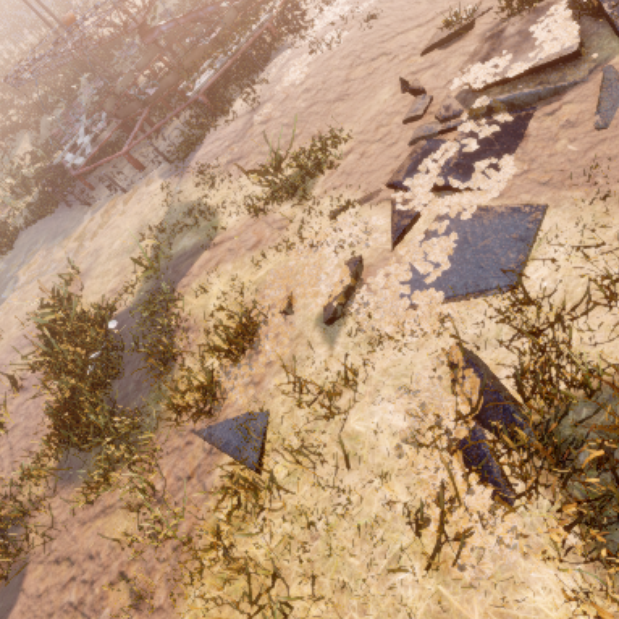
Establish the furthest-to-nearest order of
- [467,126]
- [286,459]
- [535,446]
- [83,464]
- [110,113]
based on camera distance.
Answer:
1. [110,113]
2. [83,464]
3. [467,126]
4. [286,459]
5. [535,446]

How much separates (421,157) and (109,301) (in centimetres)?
777

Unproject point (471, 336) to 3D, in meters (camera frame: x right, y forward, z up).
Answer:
(1.92, 6.12, -0.29)

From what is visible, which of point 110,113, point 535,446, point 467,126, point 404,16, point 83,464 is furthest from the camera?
point 110,113

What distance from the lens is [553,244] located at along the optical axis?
235 inches

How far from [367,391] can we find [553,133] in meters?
4.52

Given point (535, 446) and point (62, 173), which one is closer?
point (535, 446)

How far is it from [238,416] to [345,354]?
203cm

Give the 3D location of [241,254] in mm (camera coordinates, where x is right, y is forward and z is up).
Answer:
(-1264, 9743, 1084)

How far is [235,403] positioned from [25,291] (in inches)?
460

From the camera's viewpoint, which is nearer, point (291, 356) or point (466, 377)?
point (466, 377)

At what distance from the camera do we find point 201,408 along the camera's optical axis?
7.69 meters

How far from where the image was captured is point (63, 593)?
759cm

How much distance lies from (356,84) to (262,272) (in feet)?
18.1

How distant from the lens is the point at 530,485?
14.3 ft

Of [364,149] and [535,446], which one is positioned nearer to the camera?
[535,446]

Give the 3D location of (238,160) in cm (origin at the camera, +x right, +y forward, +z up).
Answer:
(-173, 1235, 368)

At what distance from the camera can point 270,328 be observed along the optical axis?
8.02 m

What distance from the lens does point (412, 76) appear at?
10153mm

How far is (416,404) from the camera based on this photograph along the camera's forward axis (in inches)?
227

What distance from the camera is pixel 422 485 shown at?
5.23m

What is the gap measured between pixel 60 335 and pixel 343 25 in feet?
34.5

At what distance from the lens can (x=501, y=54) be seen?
8.51 metres
